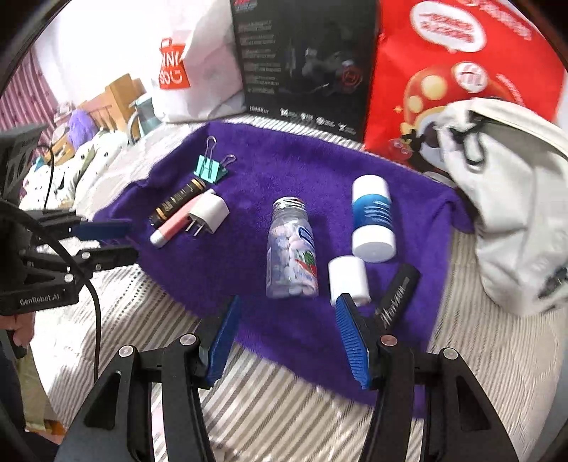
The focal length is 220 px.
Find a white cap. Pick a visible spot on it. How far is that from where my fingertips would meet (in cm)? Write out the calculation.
Where the fingertips would meet: pixel (290, 301), depth ~ 12.9 cm
White cap: pixel (348, 275), depth ~ 15.0 cm
Ahead = object depth - fingertip depth = 15.0 - 12.9 = 2.1 cm
Right of the fingertips ~ 4.1 cm
Down from the fingertips ~ -1.3 cm
Distance = sqrt(ahead**2 + right**2 + down**2) = sqrt(2.1**2 + 4.1**2 + (-1.3)**2) = 4.8 cm
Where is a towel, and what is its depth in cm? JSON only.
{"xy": [206, 268], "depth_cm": 19.0}
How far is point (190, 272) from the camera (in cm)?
18.8
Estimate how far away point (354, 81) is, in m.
0.209
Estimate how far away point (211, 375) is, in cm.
6.2
